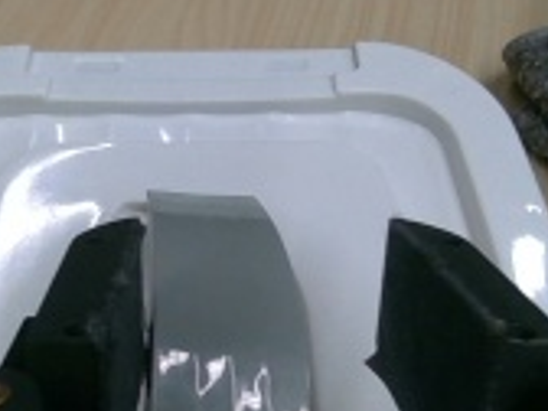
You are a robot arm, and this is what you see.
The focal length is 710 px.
- Estimate how far from the lens the grey strap handle seen at (220, 340) is. [centimeters]
- 9.1 cm
- Straight-line distance, the point at (422, 200) to the grey strap handle seen at (220, 340), in centimeters?
- 10.0 cm
- Find the depth of the point at (422, 200). [centimeters]
- 18.0 cm
- Camera distance of the point at (79, 200), in centimeters?
- 17.7 cm
- From the camera, how far is the point at (92, 184), in centimeters?
- 18.0 cm
- What's the z-distance of the point at (4, 96) from the camera, in centimeters?
- 18.7 cm
- Give me the depth of the point at (543, 63). [centimeters]
- 35.5 cm
